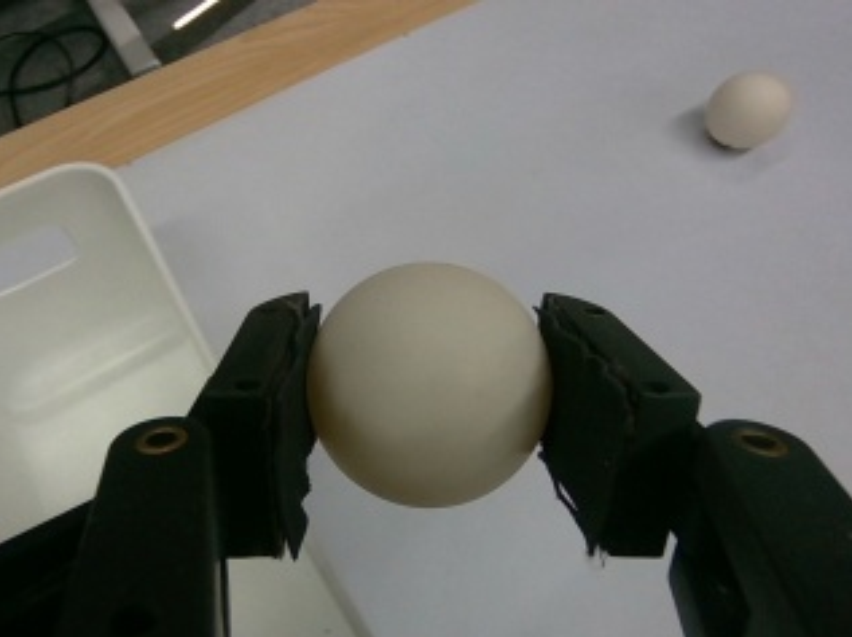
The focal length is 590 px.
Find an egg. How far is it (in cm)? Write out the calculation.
Position in the image: (753, 100)
Endpoints: (748, 73), (748, 146)
Size in pixels = 146 - 73 = 73 px
Physical size ≈ 3.7 cm
Depth = focal length · physical size / size in pixels = 590 · 3.7 / 73 = 29.9 cm
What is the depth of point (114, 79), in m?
1.36
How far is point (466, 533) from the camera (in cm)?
23.6
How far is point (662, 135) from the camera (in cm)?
33.8
